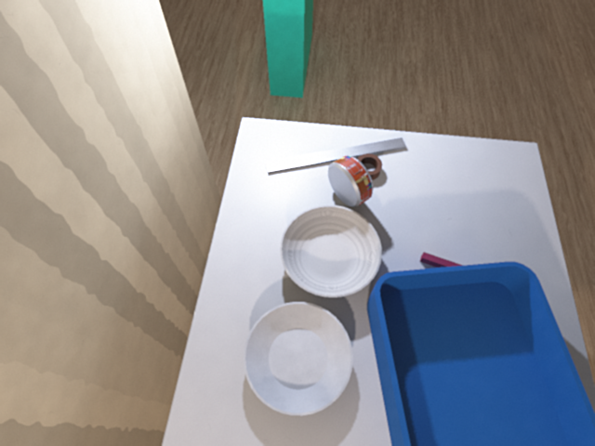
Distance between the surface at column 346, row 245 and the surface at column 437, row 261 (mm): 146
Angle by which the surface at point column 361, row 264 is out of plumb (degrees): 57
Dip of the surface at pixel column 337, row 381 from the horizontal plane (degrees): 38
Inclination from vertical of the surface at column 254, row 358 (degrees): 52
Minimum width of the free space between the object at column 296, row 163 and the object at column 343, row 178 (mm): 41
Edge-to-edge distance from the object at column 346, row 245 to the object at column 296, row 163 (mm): 112
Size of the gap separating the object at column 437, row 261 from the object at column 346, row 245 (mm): 71
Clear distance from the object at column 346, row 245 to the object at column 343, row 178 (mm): 13
